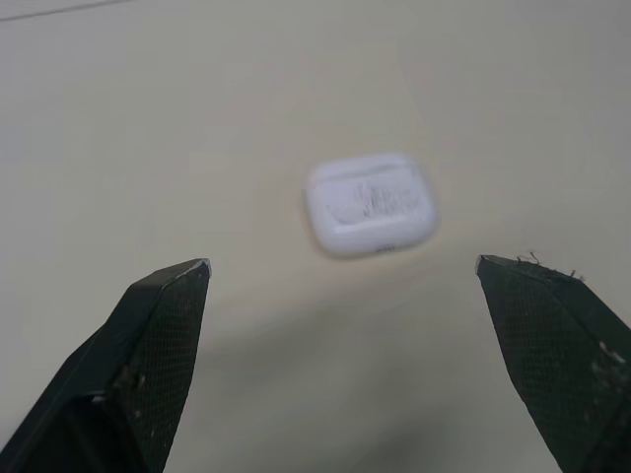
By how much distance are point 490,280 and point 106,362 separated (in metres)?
0.084

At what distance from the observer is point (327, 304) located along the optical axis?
145mm

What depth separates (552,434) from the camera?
6.9 centimetres

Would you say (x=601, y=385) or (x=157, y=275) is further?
(x=157, y=275)

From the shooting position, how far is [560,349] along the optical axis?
0.224 feet

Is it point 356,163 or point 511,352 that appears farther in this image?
point 356,163

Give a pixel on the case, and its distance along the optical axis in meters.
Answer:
(372, 204), 0.164 meters

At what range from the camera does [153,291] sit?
0.072 metres

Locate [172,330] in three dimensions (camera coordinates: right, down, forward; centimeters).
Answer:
(-2.8, 1.8, 7.4)

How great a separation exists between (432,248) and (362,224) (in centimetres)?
3.1

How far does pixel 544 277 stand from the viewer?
0.078 metres

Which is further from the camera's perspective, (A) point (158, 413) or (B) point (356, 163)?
(B) point (356, 163)

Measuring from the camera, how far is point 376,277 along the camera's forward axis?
0.154m

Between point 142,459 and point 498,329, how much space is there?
77 millimetres

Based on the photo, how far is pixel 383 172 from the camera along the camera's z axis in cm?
17.6

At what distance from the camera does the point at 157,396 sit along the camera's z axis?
0.216ft

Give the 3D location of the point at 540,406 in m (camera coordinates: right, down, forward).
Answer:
(0.042, 0.032, 0.072)

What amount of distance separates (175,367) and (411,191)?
12.4cm
